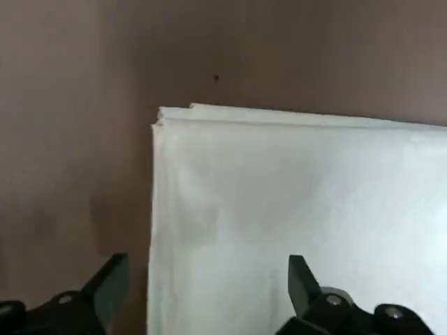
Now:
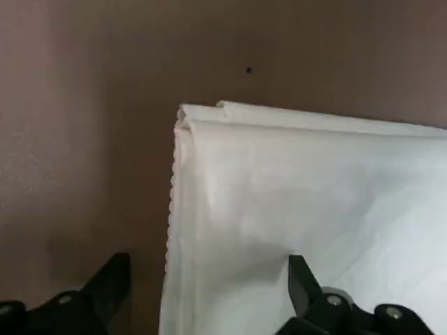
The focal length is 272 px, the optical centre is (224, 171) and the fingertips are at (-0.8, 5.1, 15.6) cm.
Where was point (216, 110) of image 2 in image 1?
[186, 110]
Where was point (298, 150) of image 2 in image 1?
[257, 141]
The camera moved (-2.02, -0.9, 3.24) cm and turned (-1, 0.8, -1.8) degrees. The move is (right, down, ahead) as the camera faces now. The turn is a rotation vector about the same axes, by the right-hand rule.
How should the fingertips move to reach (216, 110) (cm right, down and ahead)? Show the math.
In image 1: (186, 110)
Lens distortion: small
With the camera's turn undone = (186, 110) rotated by (1, -0.8, 1.8) degrees = (184, 104)
Disparity in x = 184 - 216 = -32 px
Pixels from centre = 184 - 224 = -40 px
Depth = (focal length * move right - pixels from centre * move ahead) / disparity = (272 * (-2.02) - (-40) * 3.24) / (-32) = (-549.44 - (-129.6)) / (-32) = -419.84 / (-32) = 13.1 cm
Right of the camera = (x - centre x) * depth / focal length = (216 - 224) * 13.1 / 272 = -0.4 cm
Down from the camera = (y - centre y) * depth / focal length = (110 - 171) * 13.1 / 272 = -2.9 cm
From the fingertips = (right, down, depth) - fingertips = (-0.4, -2.9, 13.1) - (-0.8, 5.1, 15.6) = (0.4, -8.0, -2.5) cm
Would closing now pinch that exact spot? no
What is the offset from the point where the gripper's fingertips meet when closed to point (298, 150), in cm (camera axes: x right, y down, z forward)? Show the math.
In image 1: (257, 141)
Lens distortion: small
With the camera's turn undone = (257, 141) rotated by (1, -0.8, 1.8) degrees = (254, 137)
Disparity in x = 254 - 298 = -44 px
Pixels from centre = 254 - 224 = 30 px
Depth = (focal length * move right - pixels from centre * move ahead) / disparity = (272 * (-2.02) - 30 * 3.24) / (-44) = (-549.44 - 97.2) / (-44) = -646.64 / (-44) = 14.7 cm
Right of the camera = (x - centre x) * depth / focal length = (298 - 224) * 14.7 / 272 = 4.0 cm
Down from the camera = (y - centre y) * depth / focal length = (150 - 171) * 14.7 / 272 = -1.1 cm
From the fingertips = (right, down, depth) - fingertips = (4.0, -1.1, 14.7) - (-0.8, 5.1, 15.6) = (4.8, -6.2, -0.9) cm
Would closing now pinch that exact spot? no
